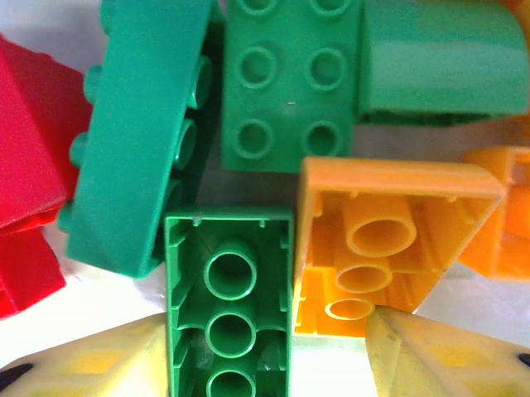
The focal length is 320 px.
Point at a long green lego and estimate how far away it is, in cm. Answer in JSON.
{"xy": [245, 342], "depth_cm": 7.7}
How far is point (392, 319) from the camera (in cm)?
8.0
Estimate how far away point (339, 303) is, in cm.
8.8
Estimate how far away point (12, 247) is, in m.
0.088
